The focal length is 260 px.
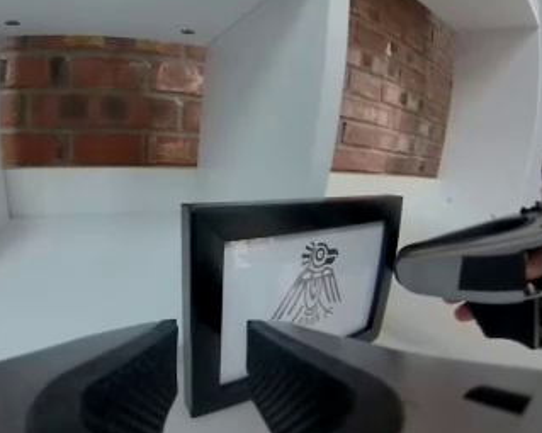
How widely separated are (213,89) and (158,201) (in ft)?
0.546

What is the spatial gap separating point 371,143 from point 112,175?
0.602 meters

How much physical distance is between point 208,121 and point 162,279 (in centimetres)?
18.8

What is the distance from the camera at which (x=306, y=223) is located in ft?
0.442

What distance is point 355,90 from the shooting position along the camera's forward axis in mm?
561

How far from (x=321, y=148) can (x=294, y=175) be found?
0.076ft

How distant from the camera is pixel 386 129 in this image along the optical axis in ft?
2.177

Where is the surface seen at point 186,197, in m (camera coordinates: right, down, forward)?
(-0.118, -0.026, 0.344)

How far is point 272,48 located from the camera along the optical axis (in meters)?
0.157

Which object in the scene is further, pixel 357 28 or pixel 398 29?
pixel 398 29

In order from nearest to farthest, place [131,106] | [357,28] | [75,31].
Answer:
[75,31]
[131,106]
[357,28]

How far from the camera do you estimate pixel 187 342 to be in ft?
0.356

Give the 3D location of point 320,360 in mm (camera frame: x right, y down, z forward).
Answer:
(15, 40, 69)

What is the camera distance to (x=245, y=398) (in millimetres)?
129

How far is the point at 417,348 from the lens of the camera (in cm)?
19.6

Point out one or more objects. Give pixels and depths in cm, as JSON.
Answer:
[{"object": "upright divider", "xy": [333, 17], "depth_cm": 11.5}]

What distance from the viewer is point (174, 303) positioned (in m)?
0.183

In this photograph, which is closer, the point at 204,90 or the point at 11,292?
the point at 11,292
